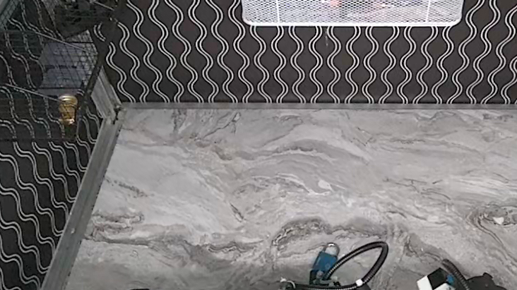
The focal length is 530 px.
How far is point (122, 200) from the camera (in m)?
1.067
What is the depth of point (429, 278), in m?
0.805
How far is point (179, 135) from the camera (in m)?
1.174
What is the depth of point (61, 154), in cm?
106.2
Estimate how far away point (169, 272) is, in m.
0.965
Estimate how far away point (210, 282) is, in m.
0.947
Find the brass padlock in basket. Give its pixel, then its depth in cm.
(68, 102), 82.8 cm
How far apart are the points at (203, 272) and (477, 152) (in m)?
0.616
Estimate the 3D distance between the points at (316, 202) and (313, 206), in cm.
0.9
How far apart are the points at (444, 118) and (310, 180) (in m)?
0.355
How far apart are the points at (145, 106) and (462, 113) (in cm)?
74.5
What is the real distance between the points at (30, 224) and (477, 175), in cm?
86.9
